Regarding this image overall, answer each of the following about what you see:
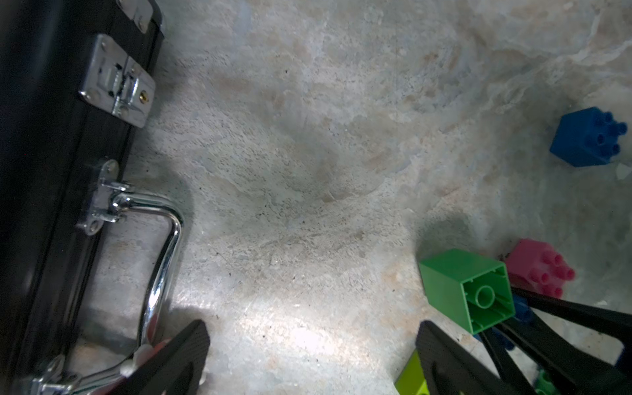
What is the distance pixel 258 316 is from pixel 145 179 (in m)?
0.11

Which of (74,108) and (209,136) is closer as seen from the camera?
(74,108)

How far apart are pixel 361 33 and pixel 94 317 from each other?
0.25m

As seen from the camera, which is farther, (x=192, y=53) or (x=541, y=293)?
(x=541, y=293)

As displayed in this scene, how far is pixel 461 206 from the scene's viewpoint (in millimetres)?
174

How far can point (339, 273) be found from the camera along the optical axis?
0.525ft

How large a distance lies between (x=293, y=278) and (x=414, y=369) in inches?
4.35

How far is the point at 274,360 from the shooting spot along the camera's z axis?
15.4cm

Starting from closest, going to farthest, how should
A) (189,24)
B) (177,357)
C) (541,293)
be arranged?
(177,357), (189,24), (541,293)

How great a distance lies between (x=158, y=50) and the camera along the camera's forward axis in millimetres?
127

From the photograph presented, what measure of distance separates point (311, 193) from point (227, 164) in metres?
0.06

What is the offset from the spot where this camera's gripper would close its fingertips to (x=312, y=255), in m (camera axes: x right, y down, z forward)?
(0.000, -0.015, 0.061)

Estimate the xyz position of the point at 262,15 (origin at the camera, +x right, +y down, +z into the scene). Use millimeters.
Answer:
(-32, -115, 146)

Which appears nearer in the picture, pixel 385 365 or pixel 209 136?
pixel 209 136

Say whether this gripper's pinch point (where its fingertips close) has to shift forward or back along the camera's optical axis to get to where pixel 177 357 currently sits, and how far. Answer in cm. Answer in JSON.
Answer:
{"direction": "back", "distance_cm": 2.1}

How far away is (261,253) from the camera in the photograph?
15.1cm

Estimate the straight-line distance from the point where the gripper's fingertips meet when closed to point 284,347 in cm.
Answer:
7.7

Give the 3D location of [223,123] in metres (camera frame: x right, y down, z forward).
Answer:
(-0.058, -0.048, 0.144)

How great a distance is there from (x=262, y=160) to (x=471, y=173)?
0.530 feet

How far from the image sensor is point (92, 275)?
0.402ft

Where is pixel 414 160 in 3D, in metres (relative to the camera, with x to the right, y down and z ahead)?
(0.078, -0.029, 0.167)

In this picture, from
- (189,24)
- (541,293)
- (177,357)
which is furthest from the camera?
(541,293)

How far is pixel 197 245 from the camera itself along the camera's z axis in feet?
0.47

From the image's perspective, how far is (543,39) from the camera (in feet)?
0.60

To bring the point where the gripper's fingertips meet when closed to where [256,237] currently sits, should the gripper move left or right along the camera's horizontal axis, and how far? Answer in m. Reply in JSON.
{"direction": "left", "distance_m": 0.038}

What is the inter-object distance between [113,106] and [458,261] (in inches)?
8.36

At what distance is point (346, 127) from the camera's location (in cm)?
15.8
